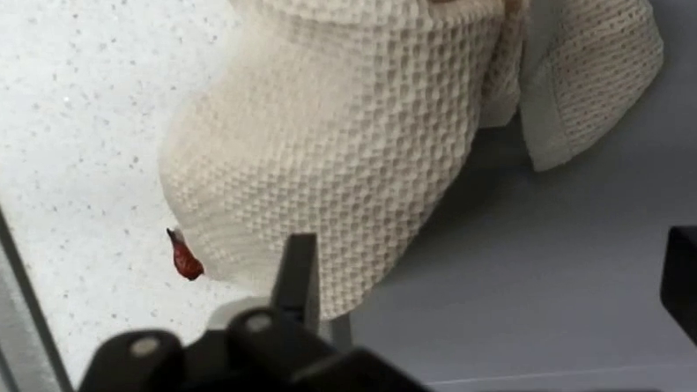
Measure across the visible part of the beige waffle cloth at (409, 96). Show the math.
Physical span ≈ 19.1 cm
Edge pixels: (196, 96), (639, 96)
Apparent span = 639 - 196 = 443 px
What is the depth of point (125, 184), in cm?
32.1
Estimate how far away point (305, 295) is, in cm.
12.8
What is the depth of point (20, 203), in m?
0.324
